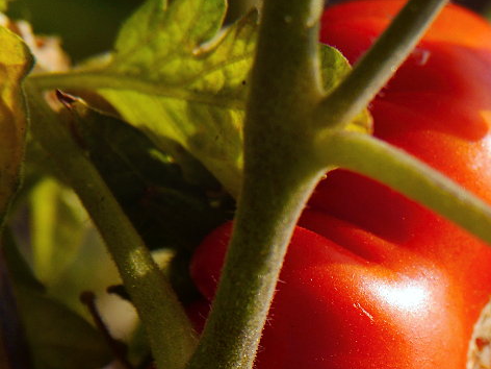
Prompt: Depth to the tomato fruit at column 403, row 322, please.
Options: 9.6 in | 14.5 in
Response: 9.6 in

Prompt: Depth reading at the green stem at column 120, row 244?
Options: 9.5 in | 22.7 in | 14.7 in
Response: 9.5 in

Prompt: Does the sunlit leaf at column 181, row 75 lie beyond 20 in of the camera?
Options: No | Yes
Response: No

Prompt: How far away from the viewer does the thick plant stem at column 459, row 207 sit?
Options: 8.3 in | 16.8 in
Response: 8.3 in

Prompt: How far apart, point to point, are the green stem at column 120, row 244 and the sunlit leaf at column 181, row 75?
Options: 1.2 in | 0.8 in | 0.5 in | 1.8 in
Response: 1.2 in

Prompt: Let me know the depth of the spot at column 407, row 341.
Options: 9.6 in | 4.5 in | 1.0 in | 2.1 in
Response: 9.6 in

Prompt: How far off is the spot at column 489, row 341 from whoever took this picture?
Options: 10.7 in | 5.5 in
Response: 10.7 in

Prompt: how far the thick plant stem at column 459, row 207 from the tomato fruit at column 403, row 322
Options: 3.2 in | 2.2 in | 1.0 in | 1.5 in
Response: 1.5 in

